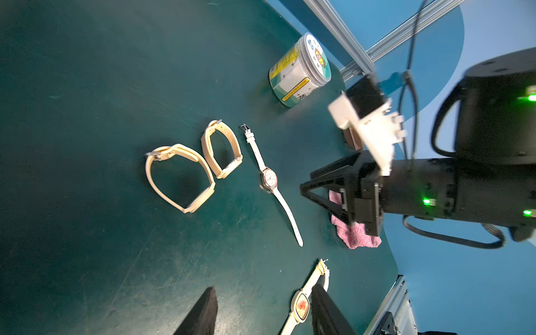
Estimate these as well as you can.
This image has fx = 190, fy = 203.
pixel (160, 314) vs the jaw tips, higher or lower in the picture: Lower
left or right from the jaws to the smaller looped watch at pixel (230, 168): Left
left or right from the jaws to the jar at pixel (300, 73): Right
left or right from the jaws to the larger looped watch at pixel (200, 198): Left
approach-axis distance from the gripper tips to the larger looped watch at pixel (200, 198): 8.6 cm
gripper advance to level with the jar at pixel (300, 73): 29.5 cm
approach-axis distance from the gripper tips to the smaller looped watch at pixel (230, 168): 13.5 cm
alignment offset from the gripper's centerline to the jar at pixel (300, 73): Right: 6.1 cm and up: 9.9 cm
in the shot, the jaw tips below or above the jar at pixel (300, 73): Below
